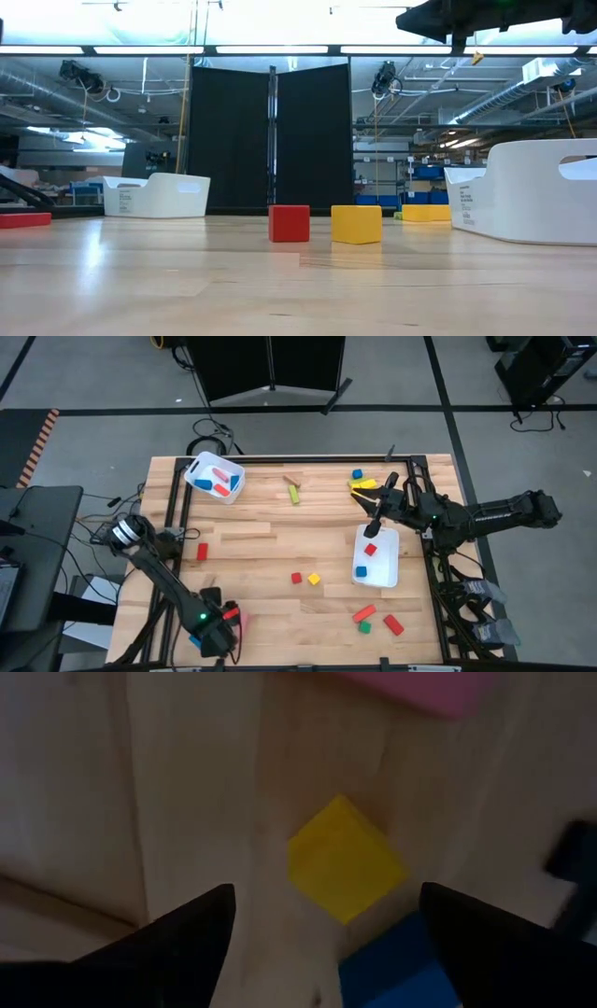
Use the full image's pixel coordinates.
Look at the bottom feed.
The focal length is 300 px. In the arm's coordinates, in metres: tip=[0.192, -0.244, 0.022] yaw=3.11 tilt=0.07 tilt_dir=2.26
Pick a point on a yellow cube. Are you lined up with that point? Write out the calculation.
Yellow cube: pixel (345, 859)
Spot straight below the gripper: (328, 895)
Offset right in the image ≈ 0.004 m
Offset up in the image ≈ 0.016 m
Image right, in the arm's axes = (cos(yaw), sin(yaw)) = (cos(3.11), sin(3.11)) = (-1.000, 0.032)
Image up, in the arm's axes = (-sin(yaw), cos(yaw)) = (-0.032, -1.000)
Move = offset right × image right + offset up × image up = 0.004 × (-1.000, 0.032) + 0.016 × (-0.032, -1.000) = (-0.005, -0.016) m
New position = tip + move = (0.192, -0.244) + (-0.005, -0.016) = (0.187, -0.260) m
Length of the move = √((-0.005)² + (-0.016)²) = 0.017 m
Lined up (within 0.02 m)? 0.017 < 0.02, so yes
